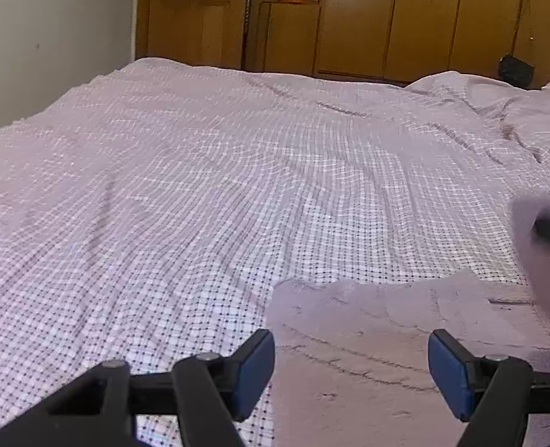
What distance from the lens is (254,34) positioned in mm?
3116

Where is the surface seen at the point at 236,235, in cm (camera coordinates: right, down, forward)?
(-3.9, 1.2, 42.9)

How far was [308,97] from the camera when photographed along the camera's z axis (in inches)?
43.35

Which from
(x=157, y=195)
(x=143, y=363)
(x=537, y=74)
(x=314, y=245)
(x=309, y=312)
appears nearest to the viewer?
(x=143, y=363)

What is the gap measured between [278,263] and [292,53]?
2.69 m

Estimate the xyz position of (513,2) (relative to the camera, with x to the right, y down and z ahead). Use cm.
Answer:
(153.3, -152.8, 228.3)

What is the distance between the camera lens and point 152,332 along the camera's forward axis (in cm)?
29.8

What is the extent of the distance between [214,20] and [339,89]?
93.94 inches

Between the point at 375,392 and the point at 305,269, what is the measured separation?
15.6 centimetres

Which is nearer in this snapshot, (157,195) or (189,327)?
(189,327)

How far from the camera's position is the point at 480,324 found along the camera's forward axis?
12.58 inches

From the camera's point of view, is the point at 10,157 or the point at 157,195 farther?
the point at 10,157

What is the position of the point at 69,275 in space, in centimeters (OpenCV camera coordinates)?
(-18.3, 4.3, 34.6)

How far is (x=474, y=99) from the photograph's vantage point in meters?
1.19

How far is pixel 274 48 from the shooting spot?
2.84 metres

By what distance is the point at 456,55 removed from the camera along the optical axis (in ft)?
8.27

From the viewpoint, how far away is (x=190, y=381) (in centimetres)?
9.1

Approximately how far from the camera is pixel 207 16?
3.15 m

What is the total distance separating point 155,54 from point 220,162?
3.25 metres

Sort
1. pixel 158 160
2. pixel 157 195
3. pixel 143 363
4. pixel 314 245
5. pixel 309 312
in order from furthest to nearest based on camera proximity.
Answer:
pixel 158 160
pixel 157 195
pixel 314 245
pixel 309 312
pixel 143 363

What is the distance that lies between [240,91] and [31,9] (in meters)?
1.85

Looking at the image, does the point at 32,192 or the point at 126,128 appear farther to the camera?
the point at 126,128

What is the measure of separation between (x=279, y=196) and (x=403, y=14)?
8.076 feet
